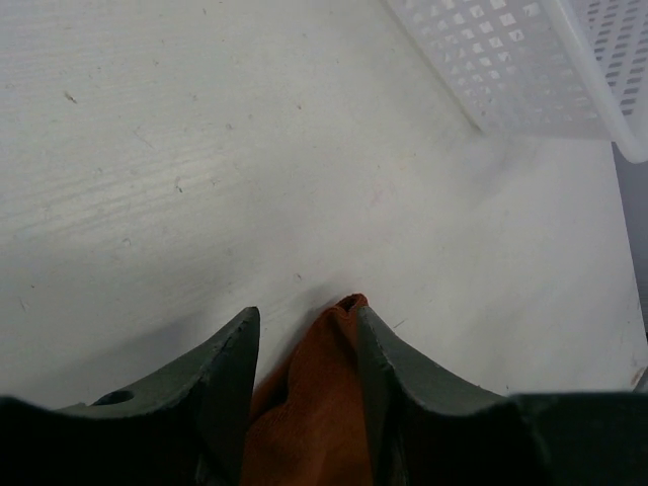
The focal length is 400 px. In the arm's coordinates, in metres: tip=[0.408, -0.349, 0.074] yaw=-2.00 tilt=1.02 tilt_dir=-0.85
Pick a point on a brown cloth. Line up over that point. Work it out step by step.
Brown cloth: at (307, 437)
Where the gripper would land: (247, 300)
Gap right in the picture ≈ 0.032 m
Gap up in the picture ≈ -0.073 m
Picture right, in the arm's axes = (cos(yaw), sin(yaw)) = (cos(-2.00), sin(-2.00)) = (-0.416, -0.909)
Picture up, in the arm's axes = (-sin(yaw), cos(yaw)) = (0.909, -0.416)
Move = gap right · picture right + gap up · picture up = 0.032 · (-0.416, -0.909) + (-0.073) · (0.909, -0.416) = (-0.080, 0.001) m
Target = tip + move = (0.408, -0.349) + (-0.080, 0.001) = (0.328, -0.348) m
Distance to move = √((-0.080)² + 0.001²) = 0.080 m
Lined up before moving (within 0.02 m)? 0.080 ≥ 0.02, so no
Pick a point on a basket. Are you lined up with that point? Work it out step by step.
Basket: at (552, 68)
Where the gripper would land: (247, 300)
Gap right in the picture ≈ 0.138 m
Gap up in the picture ≈ 0.124 m
Picture right, in the arm's axes = (cos(yaw), sin(yaw)) = (cos(-2.00), sin(-2.00)) = (-0.416, -0.909)
Picture up, in the arm's axes = (-sin(yaw), cos(yaw)) = (0.909, -0.416)
Move = gap right · picture right + gap up · picture up = 0.138 · (-0.416, -0.909) + 0.124 · (0.909, -0.416) = (0.055, -0.177) m
Target = tip + move = (0.408, -0.349) + (0.055, -0.177) = (0.463, -0.526) m
Distance to move = √(0.055² + (-0.177)²) = 0.185 m
Lined up (within 0.02 m)? 0.185 ≥ 0.02, so no
